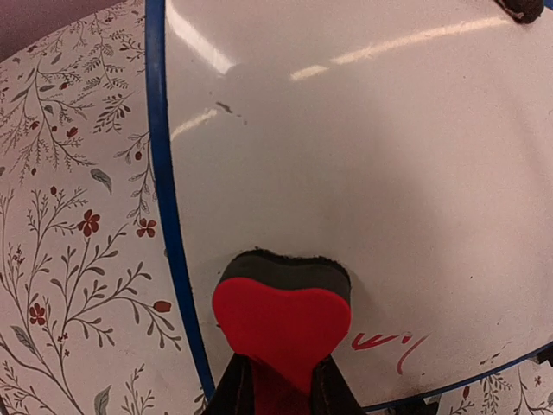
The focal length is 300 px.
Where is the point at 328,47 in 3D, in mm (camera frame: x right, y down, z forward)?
(14, -43, 71)

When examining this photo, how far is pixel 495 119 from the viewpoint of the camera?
8.0 cm

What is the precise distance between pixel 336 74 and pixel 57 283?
0.677ft

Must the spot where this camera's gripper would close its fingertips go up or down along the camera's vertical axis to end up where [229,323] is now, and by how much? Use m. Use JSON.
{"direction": "up", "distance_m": 0.019}

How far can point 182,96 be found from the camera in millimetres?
72

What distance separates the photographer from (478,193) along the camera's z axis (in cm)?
8.8

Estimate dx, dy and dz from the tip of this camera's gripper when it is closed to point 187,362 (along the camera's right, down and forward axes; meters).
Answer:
(-0.054, 0.039, 0.057)

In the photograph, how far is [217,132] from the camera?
76 millimetres

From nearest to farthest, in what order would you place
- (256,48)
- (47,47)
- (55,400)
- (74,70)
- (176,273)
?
1. (256,48)
2. (176,273)
3. (55,400)
4. (74,70)
5. (47,47)

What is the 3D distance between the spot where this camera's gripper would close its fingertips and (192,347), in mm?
35

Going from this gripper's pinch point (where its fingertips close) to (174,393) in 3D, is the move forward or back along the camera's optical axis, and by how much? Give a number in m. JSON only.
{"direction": "forward", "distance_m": 0.047}

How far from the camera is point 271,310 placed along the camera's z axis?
7.4 cm

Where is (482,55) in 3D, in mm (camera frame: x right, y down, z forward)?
(67, -49, 72)

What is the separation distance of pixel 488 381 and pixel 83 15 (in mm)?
644

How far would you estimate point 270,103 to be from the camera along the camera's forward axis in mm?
74

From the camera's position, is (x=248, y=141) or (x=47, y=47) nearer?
(x=248, y=141)

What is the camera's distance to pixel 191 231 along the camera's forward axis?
85 millimetres

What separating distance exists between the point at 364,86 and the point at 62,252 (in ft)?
0.686

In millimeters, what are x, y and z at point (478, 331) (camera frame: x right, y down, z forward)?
(100, 62, 114)

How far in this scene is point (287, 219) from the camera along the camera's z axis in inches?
3.35

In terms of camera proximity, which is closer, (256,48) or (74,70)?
(256,48)

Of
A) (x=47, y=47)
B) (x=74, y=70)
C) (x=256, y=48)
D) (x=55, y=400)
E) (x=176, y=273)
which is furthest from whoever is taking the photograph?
(x=47, y=47)

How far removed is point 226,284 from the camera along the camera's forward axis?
0.074m

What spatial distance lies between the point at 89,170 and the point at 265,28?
0.648ft

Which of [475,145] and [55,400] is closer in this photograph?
[475,145]

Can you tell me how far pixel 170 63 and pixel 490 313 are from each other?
16.4 cm

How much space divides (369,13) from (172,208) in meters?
0.079
